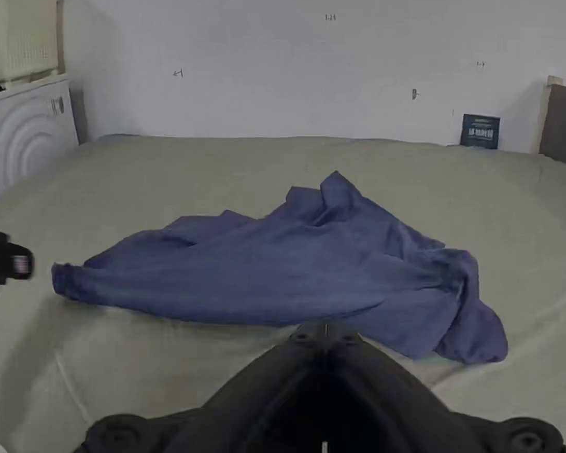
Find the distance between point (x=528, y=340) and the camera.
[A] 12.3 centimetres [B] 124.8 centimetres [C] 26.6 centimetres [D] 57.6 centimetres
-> [C]
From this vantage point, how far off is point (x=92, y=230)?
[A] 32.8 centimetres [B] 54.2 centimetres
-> [B]
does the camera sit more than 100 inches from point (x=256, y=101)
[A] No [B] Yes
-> [A]
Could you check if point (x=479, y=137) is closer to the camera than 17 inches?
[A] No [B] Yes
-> [A]
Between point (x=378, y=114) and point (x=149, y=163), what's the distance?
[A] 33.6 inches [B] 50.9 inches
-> [A]
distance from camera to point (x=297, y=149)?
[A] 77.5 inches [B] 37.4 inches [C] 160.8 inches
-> [B]
